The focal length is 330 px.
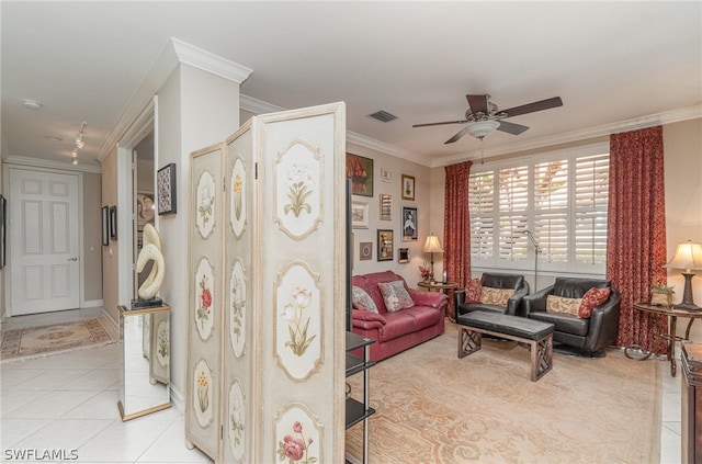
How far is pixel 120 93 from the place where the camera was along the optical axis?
10.3 ft

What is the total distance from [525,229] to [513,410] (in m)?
3.02

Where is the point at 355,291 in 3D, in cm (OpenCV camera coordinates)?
(6, 69, 383)

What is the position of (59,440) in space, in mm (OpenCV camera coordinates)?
(-1867, 1336, 2096)

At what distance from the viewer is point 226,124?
8.61 feet

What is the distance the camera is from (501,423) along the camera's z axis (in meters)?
2.35

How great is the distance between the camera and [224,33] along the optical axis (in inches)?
86.7

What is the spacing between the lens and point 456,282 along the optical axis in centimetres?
546

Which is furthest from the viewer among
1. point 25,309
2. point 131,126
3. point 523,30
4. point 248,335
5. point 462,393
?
point 25,309

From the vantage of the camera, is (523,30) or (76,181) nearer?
(523,30)

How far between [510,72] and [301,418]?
3009mm

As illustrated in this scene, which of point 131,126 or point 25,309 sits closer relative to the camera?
point 131,126

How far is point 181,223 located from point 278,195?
1340 millimetres

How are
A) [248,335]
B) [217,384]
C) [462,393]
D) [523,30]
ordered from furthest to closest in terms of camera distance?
[462,393]
[523,30]
[217,384]
[248,335]

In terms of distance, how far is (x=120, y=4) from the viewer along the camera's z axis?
1921mm

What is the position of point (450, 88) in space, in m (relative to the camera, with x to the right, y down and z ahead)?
(0.93, -1.35, 3.07)

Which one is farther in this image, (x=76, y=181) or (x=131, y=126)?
(x=76, y=181)

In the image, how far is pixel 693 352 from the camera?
1.32 m

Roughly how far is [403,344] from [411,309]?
550 mm

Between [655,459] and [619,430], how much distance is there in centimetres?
29

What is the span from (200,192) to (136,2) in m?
1.14

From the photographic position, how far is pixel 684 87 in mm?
3078

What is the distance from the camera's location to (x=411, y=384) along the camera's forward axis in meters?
3.01
